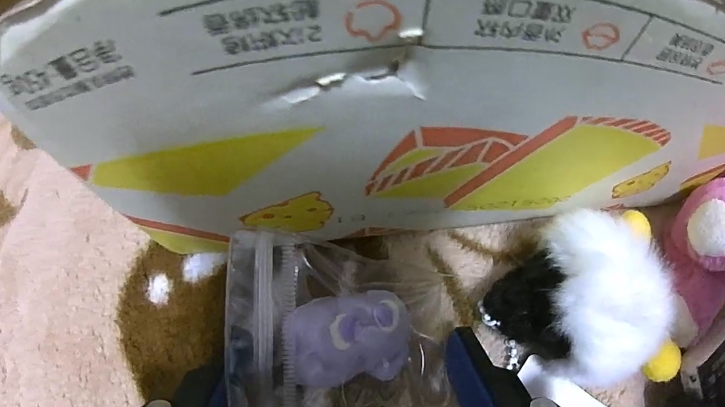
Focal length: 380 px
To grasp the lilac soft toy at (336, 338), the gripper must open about 2.5 centimeters.
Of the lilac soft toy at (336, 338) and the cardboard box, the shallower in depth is the cardboard box.
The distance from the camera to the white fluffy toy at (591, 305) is 8.2 centimeters.
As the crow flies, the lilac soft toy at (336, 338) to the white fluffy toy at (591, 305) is 7.2 centimeters.
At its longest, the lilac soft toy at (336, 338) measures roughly 3.8 centimeters.
